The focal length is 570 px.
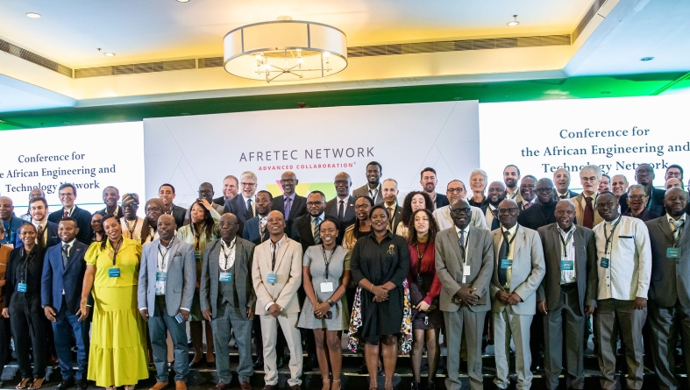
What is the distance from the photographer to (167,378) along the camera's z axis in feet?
17.3

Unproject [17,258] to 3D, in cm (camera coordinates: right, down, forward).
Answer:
(-312, 61, 545)

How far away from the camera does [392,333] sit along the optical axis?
4.67 m

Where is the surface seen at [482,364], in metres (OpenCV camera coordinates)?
(1.30, 1.61, 5.44)

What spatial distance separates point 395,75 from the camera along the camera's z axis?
8.40 metres

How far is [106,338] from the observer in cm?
516

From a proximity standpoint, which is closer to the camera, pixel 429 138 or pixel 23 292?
pixel 23 292

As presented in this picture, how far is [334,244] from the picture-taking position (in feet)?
16.1

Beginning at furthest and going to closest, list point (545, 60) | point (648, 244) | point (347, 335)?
point (545, 60) > point (347, 335) > point (648, 244)

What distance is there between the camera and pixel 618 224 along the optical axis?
4.67 meters

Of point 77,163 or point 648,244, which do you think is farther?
point 77,163

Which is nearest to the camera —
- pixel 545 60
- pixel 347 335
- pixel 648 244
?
pixel 648 244

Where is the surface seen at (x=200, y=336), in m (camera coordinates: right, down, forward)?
(-1.41, 1.39, 5.58)

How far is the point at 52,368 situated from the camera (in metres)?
5.69

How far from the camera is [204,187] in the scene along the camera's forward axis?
6355mm

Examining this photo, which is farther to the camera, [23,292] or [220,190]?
[220,190]

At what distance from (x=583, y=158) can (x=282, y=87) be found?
14.7 ft

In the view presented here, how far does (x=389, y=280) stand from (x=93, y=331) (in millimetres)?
2775

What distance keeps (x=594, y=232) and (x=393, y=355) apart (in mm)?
1967

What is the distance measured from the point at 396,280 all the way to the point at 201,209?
2087mm

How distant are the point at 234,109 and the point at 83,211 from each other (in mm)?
3292

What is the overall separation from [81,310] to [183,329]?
3.23 feet

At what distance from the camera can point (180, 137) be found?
345 inches
